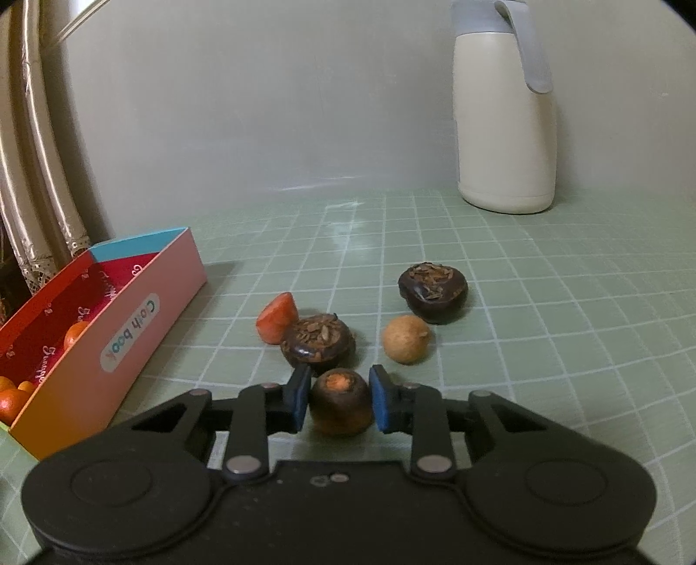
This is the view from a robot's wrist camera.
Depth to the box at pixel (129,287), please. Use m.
0.197

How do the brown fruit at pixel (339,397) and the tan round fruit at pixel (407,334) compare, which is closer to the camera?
brown fruit

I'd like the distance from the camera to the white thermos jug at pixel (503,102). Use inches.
10.2

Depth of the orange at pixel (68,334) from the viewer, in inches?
7.3

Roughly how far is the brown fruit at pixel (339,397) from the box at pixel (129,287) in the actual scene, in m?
0.174

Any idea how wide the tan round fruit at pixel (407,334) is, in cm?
2.6

